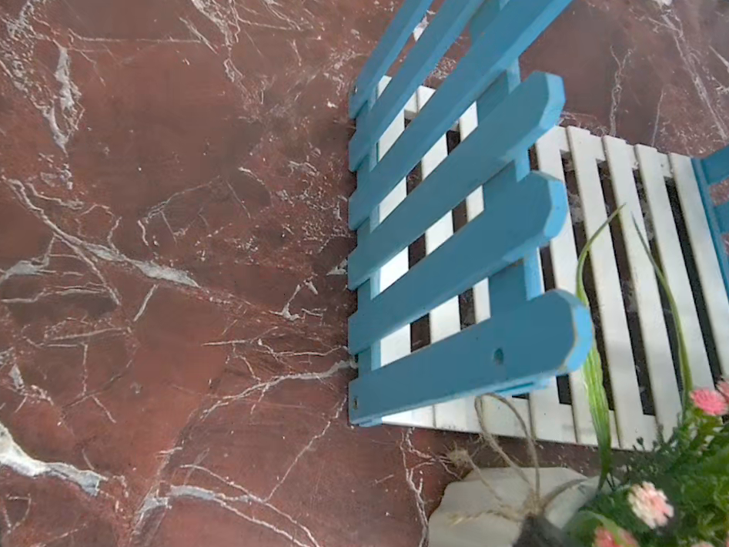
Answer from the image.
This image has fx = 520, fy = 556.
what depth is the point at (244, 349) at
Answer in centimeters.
27.9
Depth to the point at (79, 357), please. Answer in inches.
9.4
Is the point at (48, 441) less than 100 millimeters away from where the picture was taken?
no
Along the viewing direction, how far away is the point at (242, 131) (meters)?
0.318
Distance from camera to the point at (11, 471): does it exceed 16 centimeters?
yes
